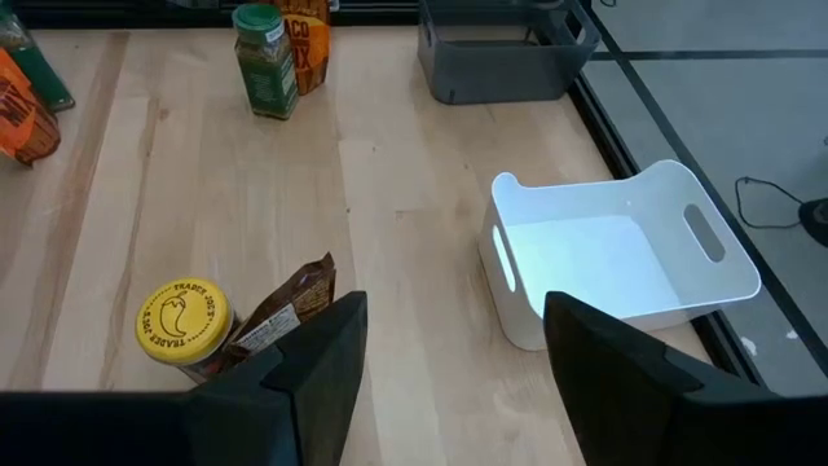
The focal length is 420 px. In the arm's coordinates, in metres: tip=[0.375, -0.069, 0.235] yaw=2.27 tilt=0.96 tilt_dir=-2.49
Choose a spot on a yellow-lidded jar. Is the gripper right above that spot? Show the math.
Yellow-lidded jar: at (183, 325)
Going straight down, the gripper lands at: (408, 444)
Error right in the picture ≈ -0.131 m
Error up in the picture ≈ 0.042 m
Picture right, in the arm's axes = (cos(yaw), sin(yaw)) = (cos(2.27), sin(2.27)) = (-0.644, 0.765)
Picture up, in the arm's axes = (-sin(yaw), cos(yaw)) = (-0.765, -0.644)
Move = error right * picture right + error up * picture up = -0.131 * (-0.644, 0.765) + 0.042 * (-0.765, -0.644) = (0.052, -0.127) m
New position = tip + move = (0.375, -0.069) + (0.052, -0.127) = (0.427, -0.196) m
Distance to move = sqrt(0.052^2 + (-0.127)^2) = 0.137 m
Lined up (within 0.02 m)? 0.137 >= 0.02, so no
